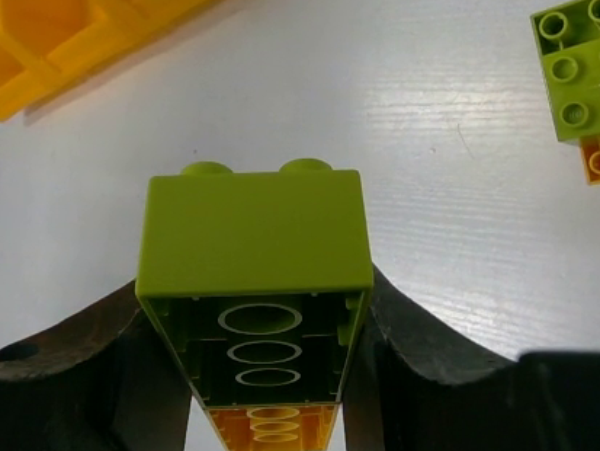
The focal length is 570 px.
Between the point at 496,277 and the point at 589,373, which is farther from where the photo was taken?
the point at 496,277

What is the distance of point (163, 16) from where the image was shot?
0.406 meters

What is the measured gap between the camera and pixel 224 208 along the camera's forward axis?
0.083 meters

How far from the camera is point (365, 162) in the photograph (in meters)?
0.351

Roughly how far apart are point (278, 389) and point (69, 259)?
0.484m

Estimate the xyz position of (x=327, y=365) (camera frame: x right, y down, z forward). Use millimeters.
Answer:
(5, 27, 115)

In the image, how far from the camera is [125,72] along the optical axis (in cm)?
48.3

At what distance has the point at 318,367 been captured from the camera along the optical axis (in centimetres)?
11.6

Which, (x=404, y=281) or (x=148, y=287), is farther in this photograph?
(x=404, y=281)

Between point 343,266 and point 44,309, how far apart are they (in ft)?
1.900

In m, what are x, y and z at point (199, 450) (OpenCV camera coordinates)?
(-0.079, 0.175, 0.459)

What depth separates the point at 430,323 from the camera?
0.092 metres

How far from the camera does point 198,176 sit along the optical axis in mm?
86

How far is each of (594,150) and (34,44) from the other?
441 mm

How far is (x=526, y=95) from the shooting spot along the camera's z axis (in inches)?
11.46

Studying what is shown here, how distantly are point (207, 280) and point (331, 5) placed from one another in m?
0.317

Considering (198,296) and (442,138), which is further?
(442,138)

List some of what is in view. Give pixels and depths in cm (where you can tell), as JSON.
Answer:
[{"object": "lime green brick", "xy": [252, 248], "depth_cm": 8.0}, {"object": "orange-yellow brick", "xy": [272, 426]}]
